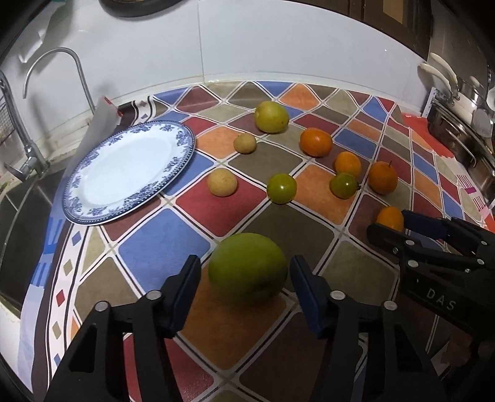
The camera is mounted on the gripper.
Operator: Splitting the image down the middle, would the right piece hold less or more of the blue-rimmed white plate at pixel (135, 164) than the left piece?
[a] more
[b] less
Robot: [b] less
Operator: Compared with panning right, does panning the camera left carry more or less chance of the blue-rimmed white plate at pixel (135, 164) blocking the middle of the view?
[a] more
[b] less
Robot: [a] more
